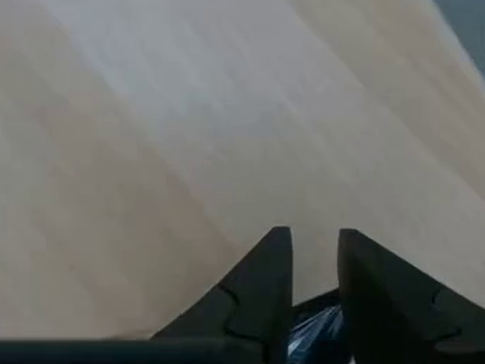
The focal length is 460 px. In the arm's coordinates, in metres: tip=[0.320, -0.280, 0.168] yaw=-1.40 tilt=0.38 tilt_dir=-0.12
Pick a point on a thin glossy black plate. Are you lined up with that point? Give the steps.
Thin glossy black plate: at (305, 321)
Spot straight below the gripper: (299, 232)
Gap right in the image ≈ 0.000 m
Gap up in the image ≈ -0.022 m
Image right, in the arm's axes = (cos(yaw), sin(yaw)) = (cos(-1.40), sin(-1.40)) = (0.170, -0.985)
Image up, in the arm's axes = (-sin(yaw), cos(yaw)) = (0.985, 0.170)
Move = gap right * image right + gap up * image up = 0.000 * (0.170, -0.985) + (-0.022) * (0.985, 0.170) = (-0.022, -0.004) m
Goal = tip + move = (0.320, -0.280) + (-0.022, -0.004) = (0.298, -0.284) m
Distance to move = sqrt((-0.022)^2 + (-0.004)^2) = 0.022 m
Lined up (within 0.02 m)? 0.022 >= 0.02, so no
